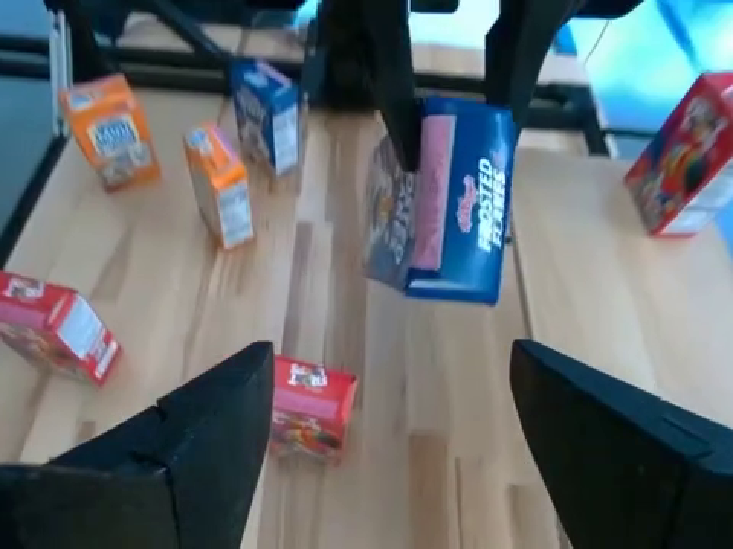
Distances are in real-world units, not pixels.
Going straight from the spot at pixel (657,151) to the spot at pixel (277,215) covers 407mm.
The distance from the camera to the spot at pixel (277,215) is 613mm.
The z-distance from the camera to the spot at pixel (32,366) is 477mm.
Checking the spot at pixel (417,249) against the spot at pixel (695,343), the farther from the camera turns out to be the spot at pixel (695,343).
